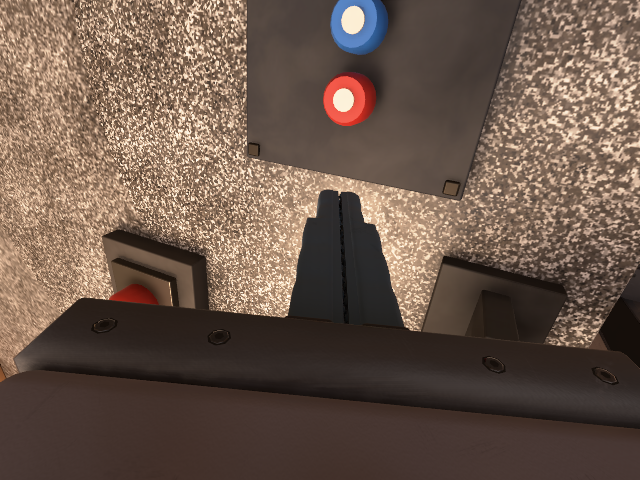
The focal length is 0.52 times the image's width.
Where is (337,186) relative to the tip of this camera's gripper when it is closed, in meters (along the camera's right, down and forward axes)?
(0.007, -0.034, 0.126)

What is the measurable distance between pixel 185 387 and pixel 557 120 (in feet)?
0.969

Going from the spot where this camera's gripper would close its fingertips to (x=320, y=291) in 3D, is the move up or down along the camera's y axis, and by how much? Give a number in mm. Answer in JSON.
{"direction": "down", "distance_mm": 35}

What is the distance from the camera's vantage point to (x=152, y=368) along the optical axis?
0.207 ft

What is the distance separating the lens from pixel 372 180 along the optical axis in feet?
0.962

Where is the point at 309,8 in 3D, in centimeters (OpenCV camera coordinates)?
(-0.8, -17.6, 25.9)

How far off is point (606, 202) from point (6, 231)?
0.842 meters

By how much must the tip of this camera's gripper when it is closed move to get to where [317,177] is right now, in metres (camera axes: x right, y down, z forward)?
(-0.013, -0.043, 0.130)

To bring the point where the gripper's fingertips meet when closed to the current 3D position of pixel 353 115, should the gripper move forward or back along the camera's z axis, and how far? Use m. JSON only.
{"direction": "forward", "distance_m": 0.047}

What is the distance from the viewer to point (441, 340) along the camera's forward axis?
0.078 meters

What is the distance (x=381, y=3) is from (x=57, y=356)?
0.261 m

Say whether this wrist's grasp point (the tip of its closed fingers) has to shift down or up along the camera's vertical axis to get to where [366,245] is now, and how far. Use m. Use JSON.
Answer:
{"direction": "down", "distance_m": 0.021}

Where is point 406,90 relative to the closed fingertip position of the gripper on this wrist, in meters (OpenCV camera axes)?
(0.055, -0.094, 0.049)

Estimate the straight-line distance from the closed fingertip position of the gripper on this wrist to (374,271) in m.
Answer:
0.091

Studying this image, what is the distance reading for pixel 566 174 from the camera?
26.0 centimetres

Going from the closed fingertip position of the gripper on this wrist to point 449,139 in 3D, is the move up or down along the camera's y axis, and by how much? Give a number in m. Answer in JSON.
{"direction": "up", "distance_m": 0.058}

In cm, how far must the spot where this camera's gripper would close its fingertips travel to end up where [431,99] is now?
12.1

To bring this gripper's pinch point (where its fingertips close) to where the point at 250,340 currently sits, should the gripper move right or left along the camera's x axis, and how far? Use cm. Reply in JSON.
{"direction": "left", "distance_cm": 2.5}

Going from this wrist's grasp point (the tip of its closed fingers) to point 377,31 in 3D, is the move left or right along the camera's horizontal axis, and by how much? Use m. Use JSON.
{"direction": "right", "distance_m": 0.028}

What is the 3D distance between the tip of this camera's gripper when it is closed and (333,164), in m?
0.105
